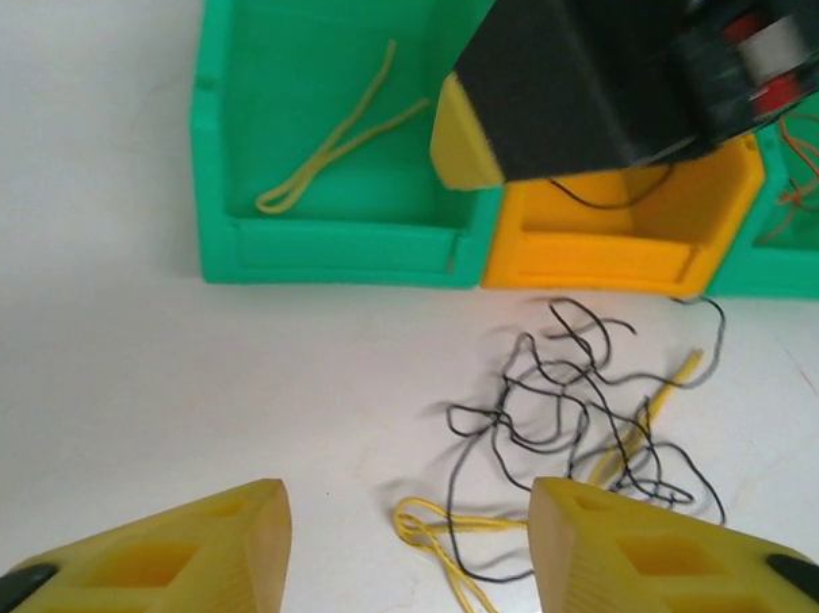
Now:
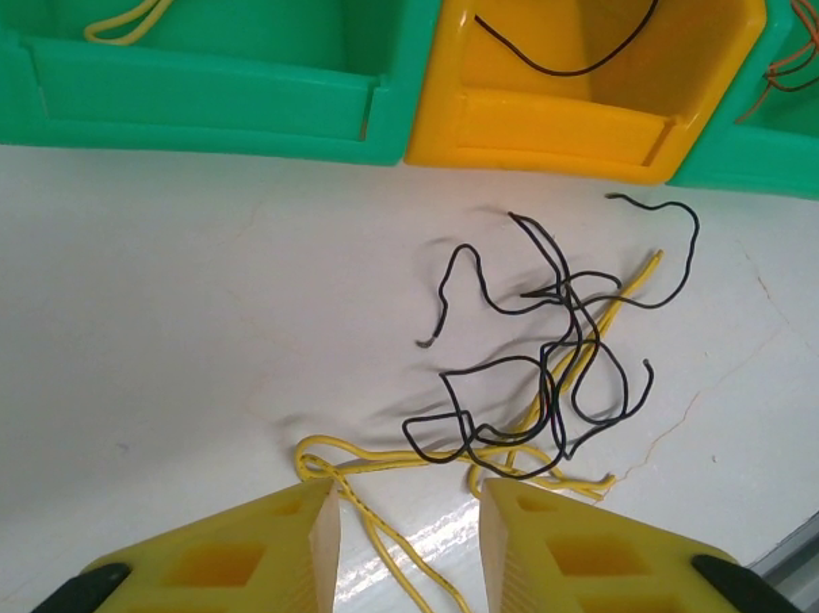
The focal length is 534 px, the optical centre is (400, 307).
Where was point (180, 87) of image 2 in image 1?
[326, 243]
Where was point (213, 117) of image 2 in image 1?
[345, 261]
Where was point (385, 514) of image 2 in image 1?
[468, 571]
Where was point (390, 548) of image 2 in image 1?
[474, 605]
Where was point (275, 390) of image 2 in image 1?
[380, 461]
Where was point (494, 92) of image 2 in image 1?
[548, 234]
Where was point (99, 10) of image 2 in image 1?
[264, 184]
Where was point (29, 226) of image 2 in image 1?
[212, 336]
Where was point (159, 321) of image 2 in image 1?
[296, 405]
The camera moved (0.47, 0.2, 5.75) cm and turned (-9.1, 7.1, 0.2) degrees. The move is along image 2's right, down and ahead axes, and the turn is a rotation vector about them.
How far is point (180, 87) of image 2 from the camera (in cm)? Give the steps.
Same point in image 1: (326, 243)
Lens distortion: small
Without the rotation = (326, 243) rotated by (9.1, -7.1, -0.2) degrees = (253, 152)
Disparity in x = 253 - 180 = 73 px
Pixels from centre = 253 - 400 = -147 px
Depth = (focal length * move right - pixels from centre * move ahead) / disparity = (534 * 0.47 - (-147) * 5.75) / 73 = (250.98 - (-845.25)) / 73 = 1096.23 / 73 = 15.0 cm
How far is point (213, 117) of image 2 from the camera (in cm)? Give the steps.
Same point in image 1: (345, 261)
Lens distortion: small
Without the rotation = (345, 261) rotated by (9.1, -7.1, -0.2) degrees = (274, 172)
Disparity in x = 274 - 213 = 61 px
Pixels from centre = 274 - 400 = -126 px
Depth = (focal length * move right - pixels from centre * move ahead) / disparity = (534 * 0.47 - (-126) * 5.75) / 61 = (250.98 - (-724.5)) / 61 = 975.48 / 61 = 16.0 cm
